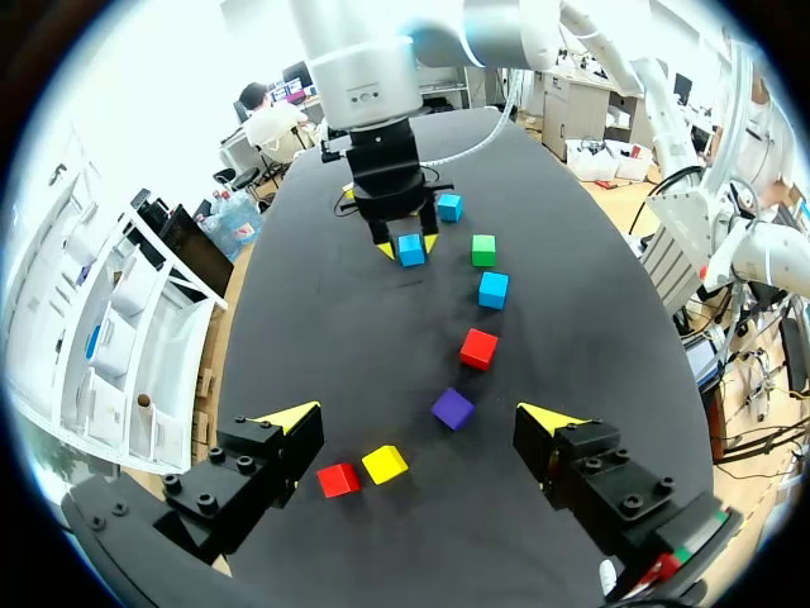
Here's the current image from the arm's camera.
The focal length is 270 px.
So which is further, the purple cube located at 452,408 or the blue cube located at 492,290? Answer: The blue cube is farther.
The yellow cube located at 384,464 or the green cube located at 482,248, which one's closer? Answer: That's the yellow cube.
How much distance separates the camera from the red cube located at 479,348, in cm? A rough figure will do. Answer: About 26 cm.
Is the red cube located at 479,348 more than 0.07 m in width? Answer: No
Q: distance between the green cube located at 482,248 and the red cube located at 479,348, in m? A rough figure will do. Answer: Estimated: 0.14 m.
